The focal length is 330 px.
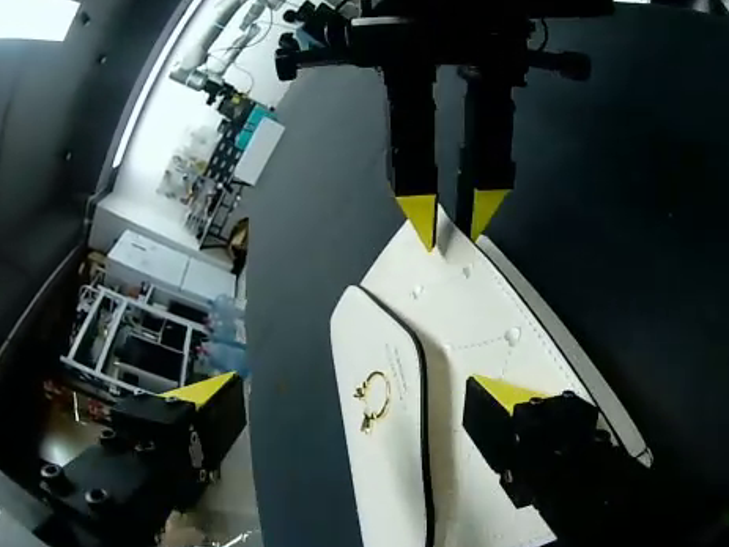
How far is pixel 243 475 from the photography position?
2.427 meters

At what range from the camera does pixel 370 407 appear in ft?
0.597

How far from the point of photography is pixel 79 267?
3.565 metres

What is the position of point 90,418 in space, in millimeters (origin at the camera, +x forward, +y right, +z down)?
(2325, -2806, 1533)

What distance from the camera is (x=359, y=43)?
109 mm

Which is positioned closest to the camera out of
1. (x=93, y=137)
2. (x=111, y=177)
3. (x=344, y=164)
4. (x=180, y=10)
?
(x=344, y=164)

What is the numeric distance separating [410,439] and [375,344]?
0.068m

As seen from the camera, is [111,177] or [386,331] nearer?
[386,331]

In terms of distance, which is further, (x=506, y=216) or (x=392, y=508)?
(x=506, y=216)

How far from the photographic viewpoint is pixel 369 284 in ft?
0.812

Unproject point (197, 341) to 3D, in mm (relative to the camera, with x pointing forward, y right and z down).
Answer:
(3566, -1978, 818)

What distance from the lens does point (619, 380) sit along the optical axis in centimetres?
12.4

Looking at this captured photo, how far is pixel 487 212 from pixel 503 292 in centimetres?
5.0

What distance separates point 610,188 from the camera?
158 millimetres

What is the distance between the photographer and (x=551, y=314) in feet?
0.551

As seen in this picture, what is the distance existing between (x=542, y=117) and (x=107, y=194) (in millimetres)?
5914

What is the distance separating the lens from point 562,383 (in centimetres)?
10.4

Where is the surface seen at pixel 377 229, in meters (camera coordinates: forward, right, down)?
(0.375, 0.014, -0.050)

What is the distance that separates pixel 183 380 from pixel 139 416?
3701 mm

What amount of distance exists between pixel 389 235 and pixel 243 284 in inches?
180.65

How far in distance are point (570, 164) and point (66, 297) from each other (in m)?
5.192

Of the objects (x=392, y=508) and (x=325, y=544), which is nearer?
(x=392, y=508)

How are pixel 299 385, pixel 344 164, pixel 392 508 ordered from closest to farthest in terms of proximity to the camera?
pixel 392 508 < pixel 299 385 < pixel 344 164
